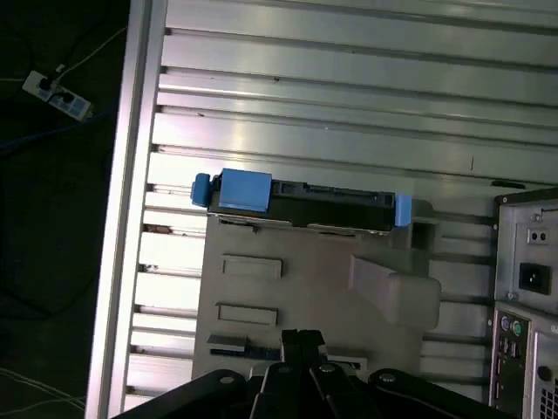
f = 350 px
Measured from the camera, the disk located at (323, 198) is 18.7 centimetres away.
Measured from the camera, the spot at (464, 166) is 34.3 centimetres away.
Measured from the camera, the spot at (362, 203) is 18.8 centimetres away.
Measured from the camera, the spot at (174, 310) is 33.9 centimetres away.
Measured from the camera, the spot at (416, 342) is 33.0 centimetres away.
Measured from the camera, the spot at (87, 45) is 118.2 centimetres away.
